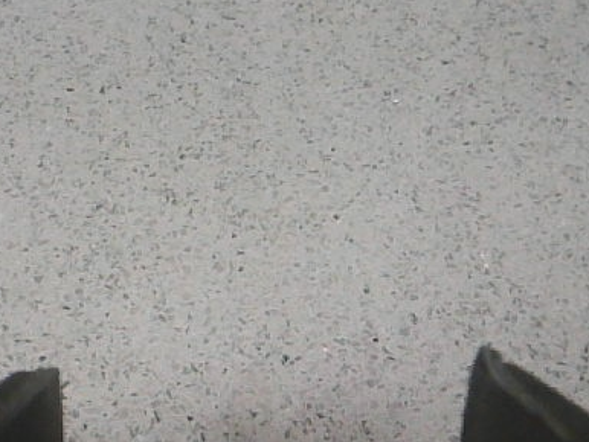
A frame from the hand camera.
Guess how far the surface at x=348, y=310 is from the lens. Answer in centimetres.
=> It's roughly 27.6 centimetres from the lens.
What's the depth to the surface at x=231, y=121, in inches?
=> Maybe 12.5 inches.
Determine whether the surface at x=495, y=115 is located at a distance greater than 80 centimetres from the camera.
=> no
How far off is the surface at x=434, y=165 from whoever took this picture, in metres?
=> Maybe 0.309 metres.
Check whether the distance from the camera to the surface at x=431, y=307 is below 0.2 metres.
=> no
